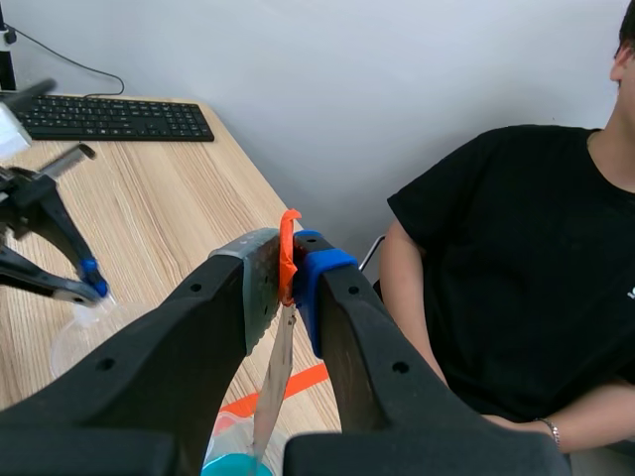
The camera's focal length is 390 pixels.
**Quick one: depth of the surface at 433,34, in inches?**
Roughly 27.9 inches from the viewpoint.

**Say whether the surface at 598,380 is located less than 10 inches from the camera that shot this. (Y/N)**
N.

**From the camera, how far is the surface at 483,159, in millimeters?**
Close to 640 millimeters.

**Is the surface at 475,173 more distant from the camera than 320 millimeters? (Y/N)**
Y.

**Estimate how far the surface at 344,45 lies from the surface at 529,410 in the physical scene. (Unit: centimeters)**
Around 73.0 centimeters.

